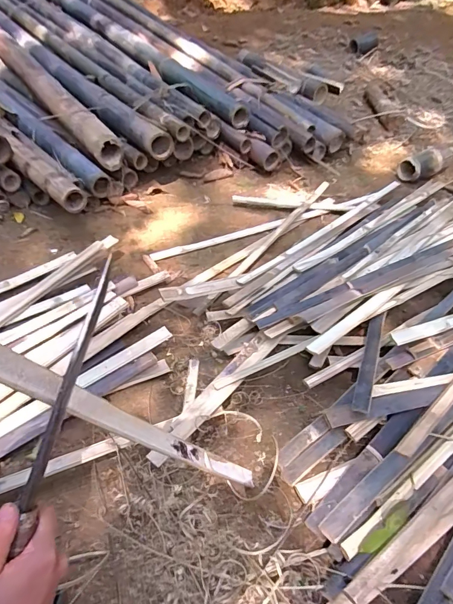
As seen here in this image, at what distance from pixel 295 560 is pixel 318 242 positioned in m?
0.834

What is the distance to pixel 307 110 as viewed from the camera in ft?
5.796

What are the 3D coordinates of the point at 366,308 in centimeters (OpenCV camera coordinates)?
(33.4, 2.1, 94.7)

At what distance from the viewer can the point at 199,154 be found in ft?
5.251

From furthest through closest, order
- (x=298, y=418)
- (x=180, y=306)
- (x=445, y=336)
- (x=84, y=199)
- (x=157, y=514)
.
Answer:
(x=84, y=199) > (x=180, y=306) > (x=445, y=336) > (x=298, y=418) > (x=157, y=514)

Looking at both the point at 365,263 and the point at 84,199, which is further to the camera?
the point at 84,199

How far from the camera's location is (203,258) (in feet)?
4.006

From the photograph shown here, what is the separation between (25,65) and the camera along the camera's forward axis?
5.759 feet

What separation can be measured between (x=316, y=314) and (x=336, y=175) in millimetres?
949

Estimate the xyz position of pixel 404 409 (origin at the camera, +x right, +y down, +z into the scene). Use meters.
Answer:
(0.350, 0.213, 0.759)

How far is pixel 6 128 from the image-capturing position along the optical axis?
4.856ft

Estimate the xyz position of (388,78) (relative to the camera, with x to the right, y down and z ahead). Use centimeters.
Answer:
(93.1, -125.2, 243.8)

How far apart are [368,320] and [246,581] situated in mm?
609

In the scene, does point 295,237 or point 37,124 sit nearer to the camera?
point 295,237

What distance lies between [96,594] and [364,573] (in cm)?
40.3

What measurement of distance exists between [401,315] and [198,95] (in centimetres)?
114.3

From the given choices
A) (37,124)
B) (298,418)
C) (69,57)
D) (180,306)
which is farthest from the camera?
(69,57)

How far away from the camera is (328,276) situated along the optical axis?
3.384ft

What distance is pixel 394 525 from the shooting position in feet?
1.945

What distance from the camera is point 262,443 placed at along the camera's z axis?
750mm

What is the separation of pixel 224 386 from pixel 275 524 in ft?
0.862

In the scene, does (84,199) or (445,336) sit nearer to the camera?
(445,336)

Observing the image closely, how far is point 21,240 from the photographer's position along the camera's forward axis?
1.232 meters
